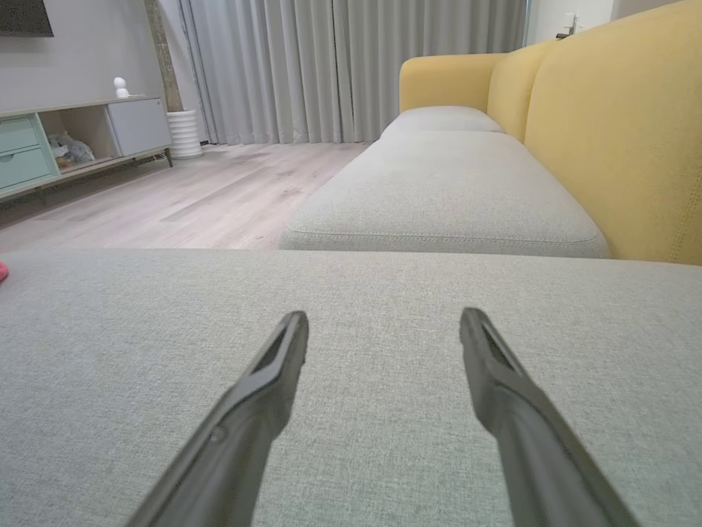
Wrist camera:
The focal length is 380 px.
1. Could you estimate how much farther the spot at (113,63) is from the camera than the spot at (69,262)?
94.4 inches
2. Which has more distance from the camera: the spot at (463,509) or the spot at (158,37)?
the spot at (158,37)
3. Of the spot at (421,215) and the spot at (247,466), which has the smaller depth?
the spot at (247,466)
